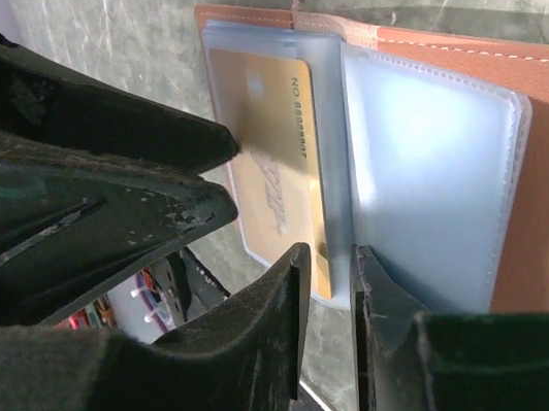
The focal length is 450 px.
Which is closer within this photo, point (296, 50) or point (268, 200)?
point (296, 50)

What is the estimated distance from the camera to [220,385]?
54 mm

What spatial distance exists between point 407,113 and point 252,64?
5.9 centimetres

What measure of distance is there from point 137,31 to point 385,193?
0.191 meters

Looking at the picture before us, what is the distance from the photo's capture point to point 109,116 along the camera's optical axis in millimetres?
160

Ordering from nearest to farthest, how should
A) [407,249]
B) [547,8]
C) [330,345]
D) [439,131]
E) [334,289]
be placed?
[547,8]
[439,131]
[407,249]
[334,289]
[330,345]

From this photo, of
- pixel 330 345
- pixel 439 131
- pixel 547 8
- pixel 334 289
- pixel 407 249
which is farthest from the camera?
pixel 330 345

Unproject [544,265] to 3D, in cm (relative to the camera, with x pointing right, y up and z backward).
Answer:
(5.9, -1.3, -9.0)

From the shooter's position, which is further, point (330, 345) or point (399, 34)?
point (330, 345)

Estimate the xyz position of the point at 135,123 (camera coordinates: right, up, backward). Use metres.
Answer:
(-0.046, 0.028, -0.162)

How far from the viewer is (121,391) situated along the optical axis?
0.039 m

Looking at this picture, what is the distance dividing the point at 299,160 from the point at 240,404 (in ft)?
0.292

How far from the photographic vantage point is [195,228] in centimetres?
13.7

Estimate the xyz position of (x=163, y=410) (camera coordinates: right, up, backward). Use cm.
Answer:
(-1.1, -2.0, -4.7)

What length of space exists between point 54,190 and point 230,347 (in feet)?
0.273

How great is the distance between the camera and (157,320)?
49.4 centimetres

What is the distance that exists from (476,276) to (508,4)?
6.1 centimetres

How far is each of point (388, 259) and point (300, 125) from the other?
4.8 cm

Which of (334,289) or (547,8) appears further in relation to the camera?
(334,289)

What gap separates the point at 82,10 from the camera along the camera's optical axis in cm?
32.4

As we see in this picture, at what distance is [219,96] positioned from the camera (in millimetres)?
170

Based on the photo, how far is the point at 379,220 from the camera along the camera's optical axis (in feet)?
0.418

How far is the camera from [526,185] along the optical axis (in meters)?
0.088
